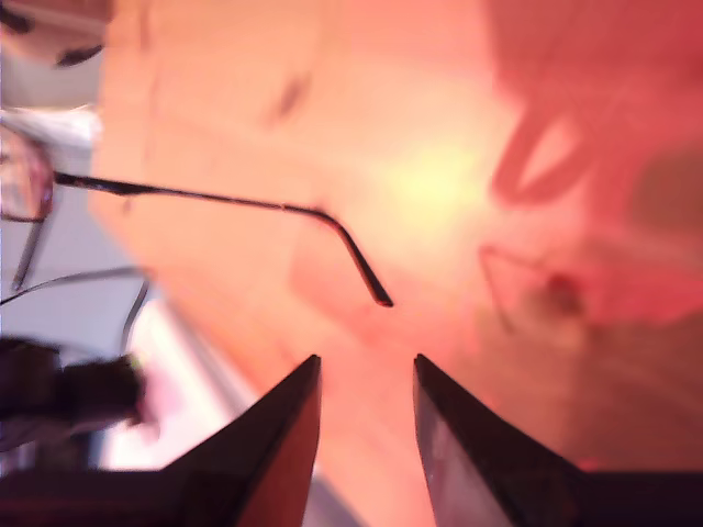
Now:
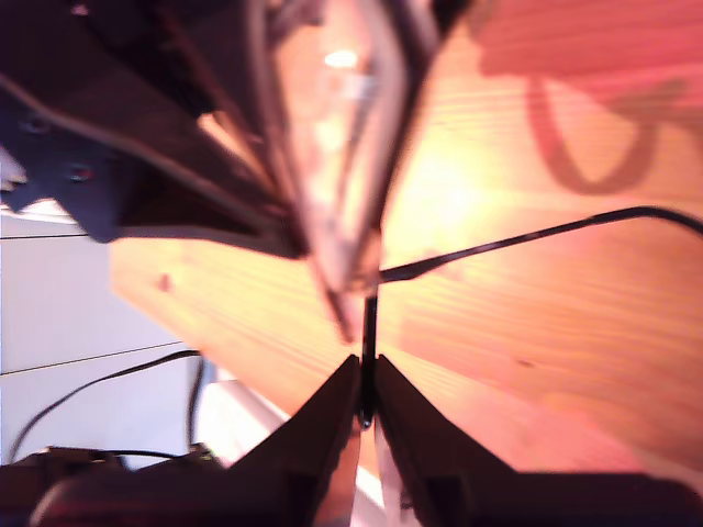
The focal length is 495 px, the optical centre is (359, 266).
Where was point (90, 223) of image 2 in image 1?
moved
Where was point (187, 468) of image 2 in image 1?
[109, 370]
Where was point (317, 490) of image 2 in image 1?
on the gripper
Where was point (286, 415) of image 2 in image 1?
[201, 338]
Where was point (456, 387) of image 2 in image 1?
[321, 325]
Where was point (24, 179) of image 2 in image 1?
out of view
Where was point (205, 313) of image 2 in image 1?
[155, 241]
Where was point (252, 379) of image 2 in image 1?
[181, 304]
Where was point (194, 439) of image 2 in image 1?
[128, 352]
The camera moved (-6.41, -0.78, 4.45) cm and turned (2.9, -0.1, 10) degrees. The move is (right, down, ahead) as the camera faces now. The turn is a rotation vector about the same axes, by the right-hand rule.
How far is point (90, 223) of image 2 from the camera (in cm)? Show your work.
Same point in image 1: it moved, so can't triangulate
Estimated depth ~ 13.6 cm
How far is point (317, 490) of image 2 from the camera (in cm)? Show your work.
Same point in image 1: it moves with the camera, so can't triangulate
Estimated depth ~ 7.3 cm
